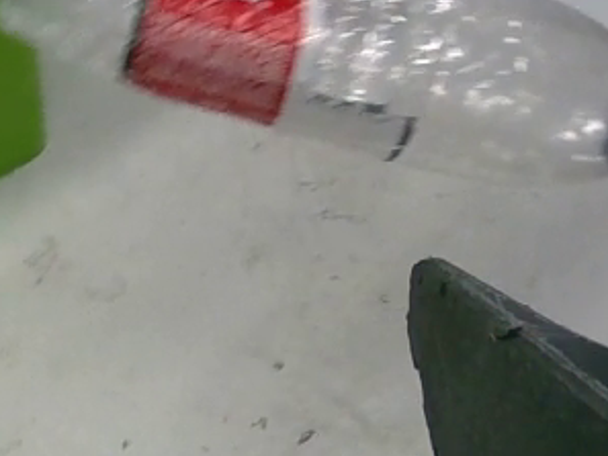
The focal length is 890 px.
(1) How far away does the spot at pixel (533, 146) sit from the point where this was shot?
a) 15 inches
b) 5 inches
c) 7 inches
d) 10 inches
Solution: d
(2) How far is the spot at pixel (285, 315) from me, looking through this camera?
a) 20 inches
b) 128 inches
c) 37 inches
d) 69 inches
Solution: a
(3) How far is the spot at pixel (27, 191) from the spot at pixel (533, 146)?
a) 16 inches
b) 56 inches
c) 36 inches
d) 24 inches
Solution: a
